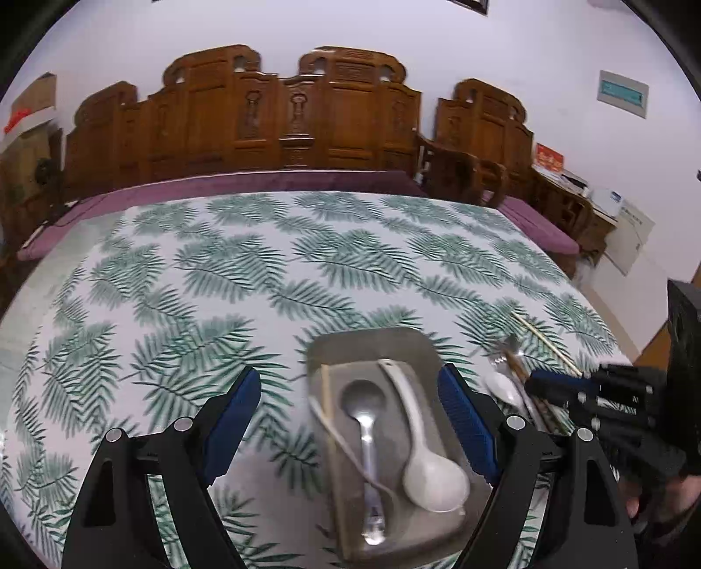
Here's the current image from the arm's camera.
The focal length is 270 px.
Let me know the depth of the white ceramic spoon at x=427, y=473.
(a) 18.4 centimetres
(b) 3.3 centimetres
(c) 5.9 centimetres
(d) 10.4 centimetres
(a) 18.4 centimetres
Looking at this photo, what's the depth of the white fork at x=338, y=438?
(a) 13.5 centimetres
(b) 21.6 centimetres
(b) 21.6 centimetres
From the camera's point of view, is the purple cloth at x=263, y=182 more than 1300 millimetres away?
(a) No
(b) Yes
(a) No
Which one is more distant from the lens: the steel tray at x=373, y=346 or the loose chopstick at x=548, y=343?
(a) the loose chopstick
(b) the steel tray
(a) the loose chopstick
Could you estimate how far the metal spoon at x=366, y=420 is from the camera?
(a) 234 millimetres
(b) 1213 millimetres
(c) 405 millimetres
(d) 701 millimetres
(a) 234 millimetres
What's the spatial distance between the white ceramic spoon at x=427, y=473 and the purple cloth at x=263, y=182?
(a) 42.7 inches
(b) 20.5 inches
(a) 42.7 inches
